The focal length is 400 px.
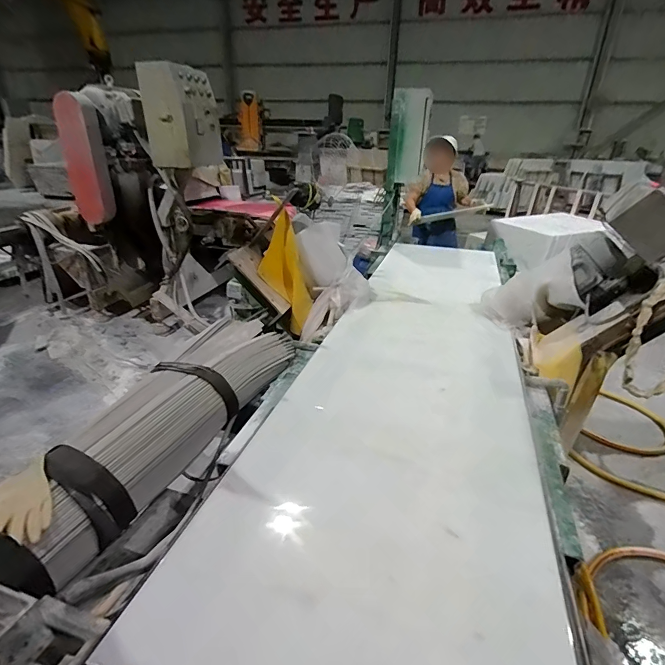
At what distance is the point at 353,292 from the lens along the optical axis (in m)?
1.60

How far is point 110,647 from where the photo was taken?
21.38 inches

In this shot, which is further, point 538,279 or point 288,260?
point 288,260

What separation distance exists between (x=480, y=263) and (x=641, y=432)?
3.860ft

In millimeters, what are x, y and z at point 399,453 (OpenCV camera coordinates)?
(147, 267, 885)

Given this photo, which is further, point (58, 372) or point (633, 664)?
point (58, 372)

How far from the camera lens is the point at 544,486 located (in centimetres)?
80.1

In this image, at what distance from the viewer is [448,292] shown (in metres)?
1.72

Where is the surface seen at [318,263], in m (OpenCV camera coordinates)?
(-0.055, -0.263, 1.544)

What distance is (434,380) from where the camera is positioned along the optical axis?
1152mm

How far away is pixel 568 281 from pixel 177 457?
4.141 ft

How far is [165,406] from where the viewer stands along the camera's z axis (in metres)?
1.06

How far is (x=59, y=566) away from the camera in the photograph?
2.565 feet

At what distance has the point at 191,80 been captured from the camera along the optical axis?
7.234 feet

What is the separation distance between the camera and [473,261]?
2.06 meters

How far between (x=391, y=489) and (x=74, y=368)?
2.36 m

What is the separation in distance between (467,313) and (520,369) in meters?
0.40

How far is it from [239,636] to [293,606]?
8.1 cm

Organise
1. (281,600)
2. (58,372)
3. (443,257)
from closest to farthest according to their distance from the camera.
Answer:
(281,600)
(443,257)
(58,372)

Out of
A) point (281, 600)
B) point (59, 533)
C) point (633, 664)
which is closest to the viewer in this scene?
point (281, 600)

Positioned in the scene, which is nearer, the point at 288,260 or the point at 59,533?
the point at 59,533

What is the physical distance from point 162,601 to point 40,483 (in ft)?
1.41

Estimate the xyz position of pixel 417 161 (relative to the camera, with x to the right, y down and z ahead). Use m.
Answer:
(0.491, -0.991, 2.334)
